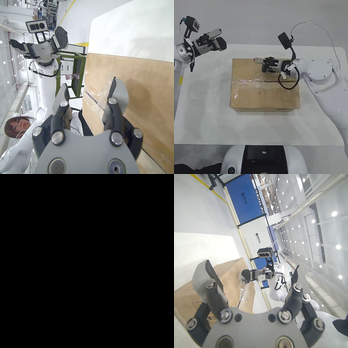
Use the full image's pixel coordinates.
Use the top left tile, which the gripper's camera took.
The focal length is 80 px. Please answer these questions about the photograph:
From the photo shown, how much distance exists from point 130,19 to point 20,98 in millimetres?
6984

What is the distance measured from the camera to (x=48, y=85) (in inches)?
15.97

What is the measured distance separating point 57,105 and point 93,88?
0.442 ft

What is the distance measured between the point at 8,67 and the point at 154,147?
768.3cm

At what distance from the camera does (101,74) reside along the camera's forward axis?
0.581 feet

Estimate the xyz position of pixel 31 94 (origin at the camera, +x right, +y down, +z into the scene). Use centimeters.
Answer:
(-399.3, 55.4, 569.4)

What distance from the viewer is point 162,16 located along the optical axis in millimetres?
166

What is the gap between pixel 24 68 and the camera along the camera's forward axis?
580.9cm

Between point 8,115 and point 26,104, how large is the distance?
1.132m

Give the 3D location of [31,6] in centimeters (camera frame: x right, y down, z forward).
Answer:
(-329.1, -470.4, 401.3)

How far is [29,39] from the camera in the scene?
5.380 meters

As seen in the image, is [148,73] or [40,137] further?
[148,73]

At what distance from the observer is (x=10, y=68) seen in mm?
5351

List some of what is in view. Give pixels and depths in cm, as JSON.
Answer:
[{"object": "green rack", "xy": [82, 72], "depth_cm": 102.8}, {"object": "box", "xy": [152, 92], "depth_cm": 8.7}]

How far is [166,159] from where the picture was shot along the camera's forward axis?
77 mm

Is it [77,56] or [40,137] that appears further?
[77,56]

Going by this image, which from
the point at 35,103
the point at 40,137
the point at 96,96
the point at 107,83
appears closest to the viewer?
the point at 40,137

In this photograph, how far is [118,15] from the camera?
11.54 inches
